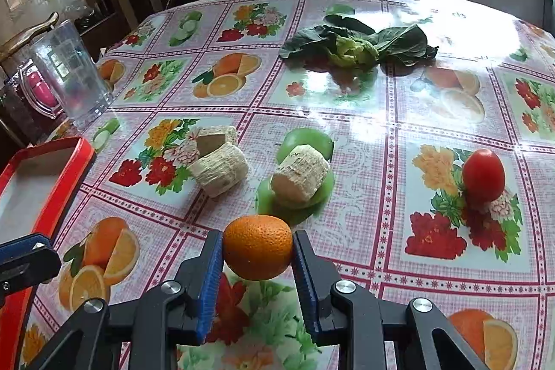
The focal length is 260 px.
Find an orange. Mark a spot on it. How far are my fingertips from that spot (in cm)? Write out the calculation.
Where the fingertips would meet: pixel (257, 241), depth: about 12.9 cm
Orange: pixel (256, 242), depth: about 10.9 cm
Ahead = object depth - fingertip depth = 10.9 - 12.9 = -2.0 cm
Right of the fingertips: about -0.1 cm
Down from the fingertips: about -0.5 cm
Total distance = sqrt(ahead^2 + right^2 + down^2) = sqrt((-2.0)^2 + (-0.1)^2 + (-0.5)^2) = 2.1 cm
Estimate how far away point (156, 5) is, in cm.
148.1
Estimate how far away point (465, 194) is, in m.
0.135
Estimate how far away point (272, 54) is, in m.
0.297
